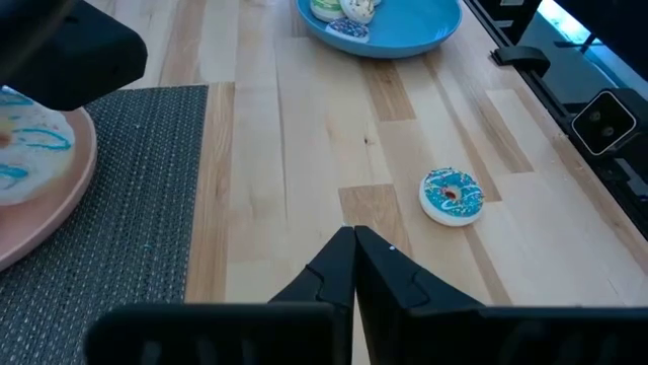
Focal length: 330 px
the spot at pixel (627, 293) camera range (inches): 9
closest between the spot at pixel (440, 37) and the small blue donut at (452, 195): small blue donut at (452, 195)
nearer of the spot at pixel (44, 191) and the spot at pixel (276, 103): spot at pixel (44, 191)
